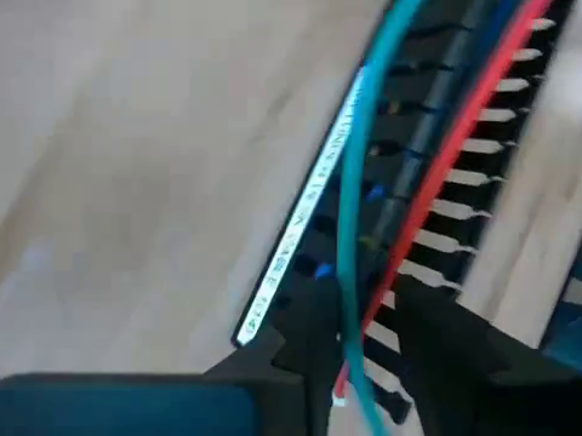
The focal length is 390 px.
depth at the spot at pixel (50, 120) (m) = 0.101
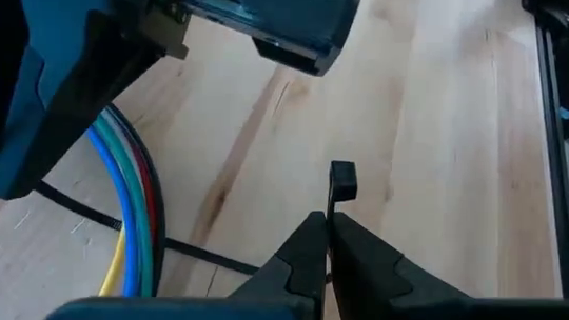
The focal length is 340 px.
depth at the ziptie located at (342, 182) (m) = 0.109
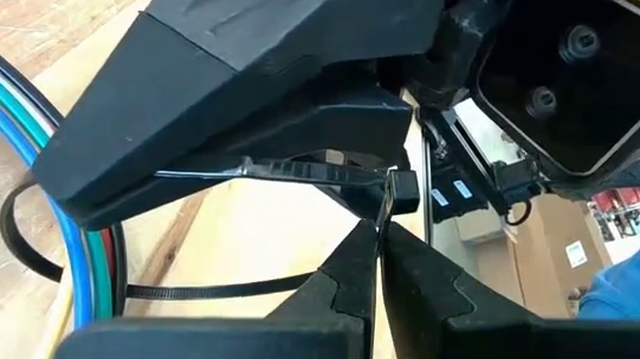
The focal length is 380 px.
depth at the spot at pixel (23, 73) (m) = 0.155
